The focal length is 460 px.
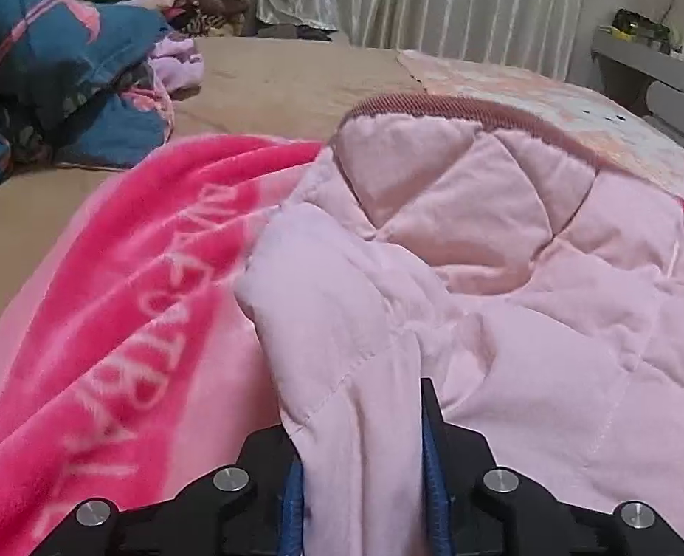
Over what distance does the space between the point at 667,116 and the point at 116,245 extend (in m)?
2.308

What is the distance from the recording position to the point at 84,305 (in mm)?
298

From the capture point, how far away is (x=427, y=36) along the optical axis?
2286 millimetres

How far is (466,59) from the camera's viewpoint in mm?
2367

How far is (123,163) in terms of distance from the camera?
1.657ft

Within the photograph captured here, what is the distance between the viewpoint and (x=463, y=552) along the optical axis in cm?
6.0

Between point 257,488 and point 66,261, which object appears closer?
point 257,488

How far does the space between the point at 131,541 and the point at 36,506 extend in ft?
0.589

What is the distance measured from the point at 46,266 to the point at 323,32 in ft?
7.381

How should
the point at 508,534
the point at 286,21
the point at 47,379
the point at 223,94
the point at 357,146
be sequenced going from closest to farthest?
the point at 508,534, the point at 357,146, the point at 47,379, the point at 223,94, the point at 286,21

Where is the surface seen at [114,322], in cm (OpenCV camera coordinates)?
(-15.6, 3.0, 28.3)

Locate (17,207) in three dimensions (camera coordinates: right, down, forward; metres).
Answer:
(-0.384, -0.084, 0.431)

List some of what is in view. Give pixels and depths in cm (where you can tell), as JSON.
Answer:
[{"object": "bright pink blanket", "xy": [106, 332], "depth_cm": 27.6}, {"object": "pale pink quilted jacket", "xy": [623, 317]}]

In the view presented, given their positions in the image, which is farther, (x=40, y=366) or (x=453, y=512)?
(x=40, y=366)

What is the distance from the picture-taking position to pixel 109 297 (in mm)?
295

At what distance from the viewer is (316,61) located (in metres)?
1.096

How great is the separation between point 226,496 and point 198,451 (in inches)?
6.77

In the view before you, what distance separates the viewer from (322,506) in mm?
86
